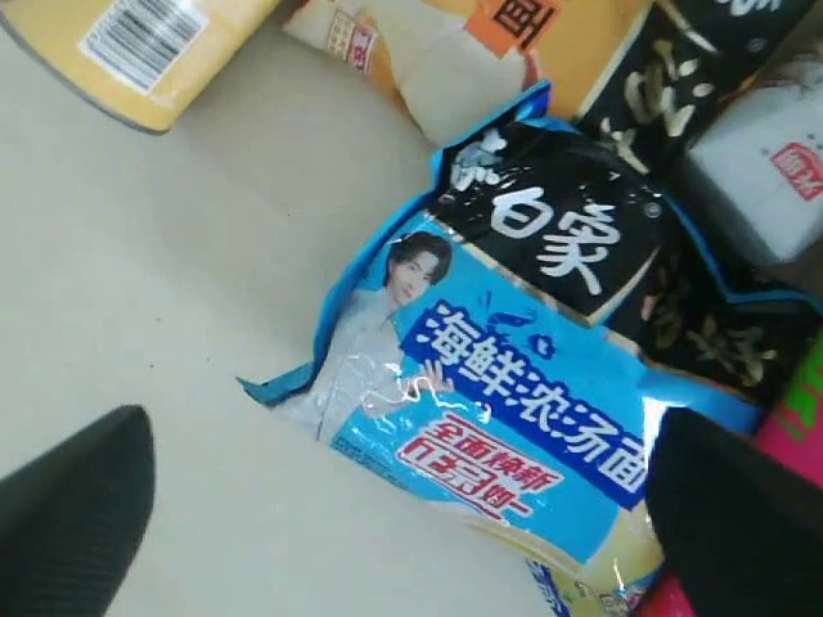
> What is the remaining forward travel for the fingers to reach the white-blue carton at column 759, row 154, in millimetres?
That'd be 92 mm.
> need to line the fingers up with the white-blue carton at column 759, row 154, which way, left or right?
Right, no doubt.
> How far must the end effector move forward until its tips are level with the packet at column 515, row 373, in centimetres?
The packet at column 515, row 373 is 6.4 cm ahead.
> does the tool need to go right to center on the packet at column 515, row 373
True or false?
true
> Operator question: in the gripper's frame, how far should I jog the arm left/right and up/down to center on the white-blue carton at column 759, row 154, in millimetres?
You'd move 108 mm to the right and 40 mm up.
